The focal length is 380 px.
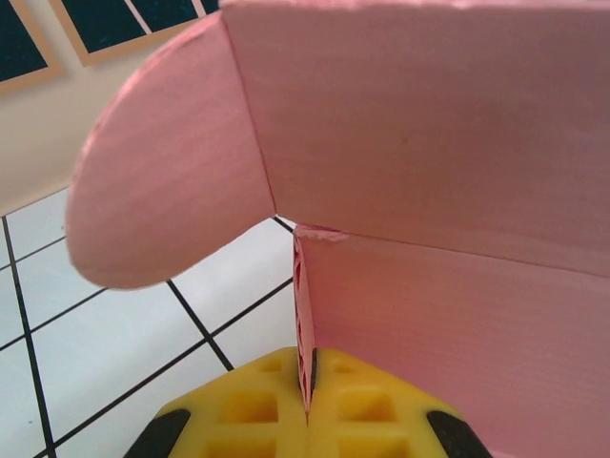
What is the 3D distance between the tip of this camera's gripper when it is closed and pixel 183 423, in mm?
39

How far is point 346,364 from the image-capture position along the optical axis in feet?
0.267

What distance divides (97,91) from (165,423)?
1.551 feet

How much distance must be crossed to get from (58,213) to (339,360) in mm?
402

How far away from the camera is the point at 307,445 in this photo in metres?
0.056

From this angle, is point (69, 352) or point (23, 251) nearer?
point (69, 352)

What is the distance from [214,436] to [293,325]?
183 millimetres

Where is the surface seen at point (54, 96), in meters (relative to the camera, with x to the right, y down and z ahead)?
(-0.274, -0.148, 0.411)

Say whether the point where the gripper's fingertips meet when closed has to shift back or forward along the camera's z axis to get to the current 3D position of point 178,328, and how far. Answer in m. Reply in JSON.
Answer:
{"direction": "forward", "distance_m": 0.158}

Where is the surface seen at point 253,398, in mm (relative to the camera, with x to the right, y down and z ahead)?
(-10, 32, 71)

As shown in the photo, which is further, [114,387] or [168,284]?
[168,284]

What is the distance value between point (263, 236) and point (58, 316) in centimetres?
16.4

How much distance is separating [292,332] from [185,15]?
0.416 metres

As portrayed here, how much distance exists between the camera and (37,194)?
0.423 m

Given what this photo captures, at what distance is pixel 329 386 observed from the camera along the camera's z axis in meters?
0.072

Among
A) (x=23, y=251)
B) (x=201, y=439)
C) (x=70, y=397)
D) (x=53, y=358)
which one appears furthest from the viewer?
(x=23, y=251)

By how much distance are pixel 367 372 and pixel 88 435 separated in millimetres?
203

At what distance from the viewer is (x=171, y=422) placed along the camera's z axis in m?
0.061

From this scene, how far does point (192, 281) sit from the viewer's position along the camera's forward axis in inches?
11.13

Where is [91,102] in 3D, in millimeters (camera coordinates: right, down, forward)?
(-247, -149, 434)

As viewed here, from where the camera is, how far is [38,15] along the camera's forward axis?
0.375 meters

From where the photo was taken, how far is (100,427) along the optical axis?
0.685 feet

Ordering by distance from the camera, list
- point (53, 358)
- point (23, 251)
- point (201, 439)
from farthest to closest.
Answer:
1. point (23, 251)
2. point (53, 358)
3. point (201, 439)

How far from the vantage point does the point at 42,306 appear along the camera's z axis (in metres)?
0.288

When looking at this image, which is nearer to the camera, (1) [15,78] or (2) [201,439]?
(2) [201,439]

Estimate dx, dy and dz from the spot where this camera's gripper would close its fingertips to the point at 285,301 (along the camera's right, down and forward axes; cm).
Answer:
(-1.3, 1.3, 16.1)

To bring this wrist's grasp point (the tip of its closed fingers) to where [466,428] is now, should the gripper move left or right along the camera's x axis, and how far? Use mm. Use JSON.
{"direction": "right", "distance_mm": 24}
